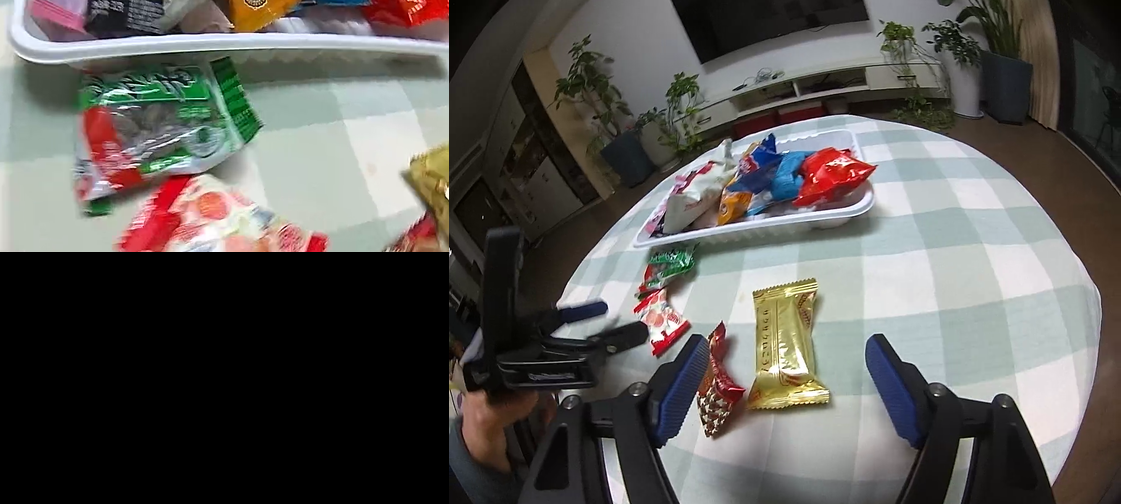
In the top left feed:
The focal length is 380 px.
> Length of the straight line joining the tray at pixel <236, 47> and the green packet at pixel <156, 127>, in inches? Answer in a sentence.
My estimate is 1.9 in.
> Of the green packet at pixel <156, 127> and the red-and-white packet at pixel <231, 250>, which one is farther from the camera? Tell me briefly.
Probably the green packet.
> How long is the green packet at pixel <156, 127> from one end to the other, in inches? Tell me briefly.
Roughly 3.0 in at its longest.
